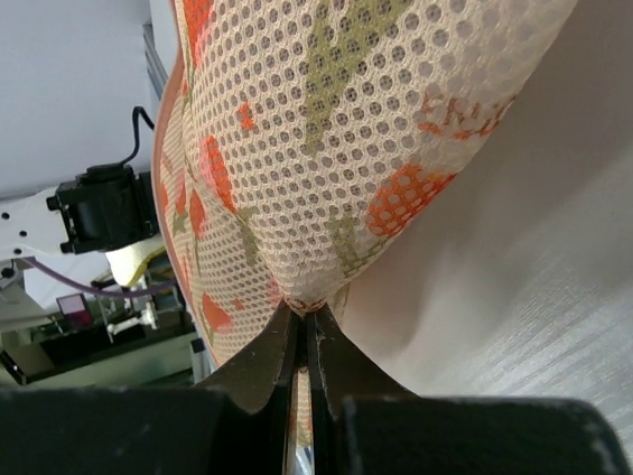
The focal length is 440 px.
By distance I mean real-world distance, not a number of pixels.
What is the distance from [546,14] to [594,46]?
0.098 ft

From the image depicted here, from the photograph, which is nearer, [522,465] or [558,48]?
[522,465]

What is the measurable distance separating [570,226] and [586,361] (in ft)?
0.117

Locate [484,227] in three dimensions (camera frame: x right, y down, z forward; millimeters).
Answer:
(51, -3, 134)

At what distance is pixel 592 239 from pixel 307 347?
0.236 feet

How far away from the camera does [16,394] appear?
0.034 meters

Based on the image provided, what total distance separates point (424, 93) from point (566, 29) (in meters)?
0.044

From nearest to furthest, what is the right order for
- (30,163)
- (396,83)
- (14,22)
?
1. (396,83)
2. (14,22)
3. (30,163)

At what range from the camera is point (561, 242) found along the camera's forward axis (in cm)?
11.1

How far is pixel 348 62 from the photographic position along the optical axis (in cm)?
8.4

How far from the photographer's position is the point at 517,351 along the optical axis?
13.3cm

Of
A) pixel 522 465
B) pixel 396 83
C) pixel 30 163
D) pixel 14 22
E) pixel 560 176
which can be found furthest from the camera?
pixel 30 163

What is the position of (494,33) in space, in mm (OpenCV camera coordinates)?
(29, -34, 72)

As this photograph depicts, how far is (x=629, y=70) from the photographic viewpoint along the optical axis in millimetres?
87

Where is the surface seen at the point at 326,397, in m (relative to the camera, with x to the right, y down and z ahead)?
(0.002, 0.025, 0.068)

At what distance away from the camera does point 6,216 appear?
0.417 metres

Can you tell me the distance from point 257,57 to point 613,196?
8.4cm

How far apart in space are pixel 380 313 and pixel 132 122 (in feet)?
2.323

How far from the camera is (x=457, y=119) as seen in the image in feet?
0.276

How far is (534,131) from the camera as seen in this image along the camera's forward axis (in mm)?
110

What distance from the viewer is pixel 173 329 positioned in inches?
194.69

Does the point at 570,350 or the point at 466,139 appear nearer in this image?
the point at 466,139

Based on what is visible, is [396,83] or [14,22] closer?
[396,83]
